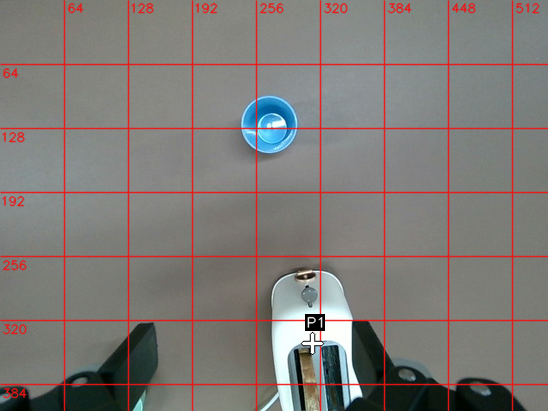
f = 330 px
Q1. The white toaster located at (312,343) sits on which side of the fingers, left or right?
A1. The answer is right.

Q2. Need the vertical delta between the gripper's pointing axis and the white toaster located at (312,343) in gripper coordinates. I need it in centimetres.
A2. Looks like 18.3cm down.

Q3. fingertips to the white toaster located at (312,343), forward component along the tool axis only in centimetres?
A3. Approx. 31.1cm.

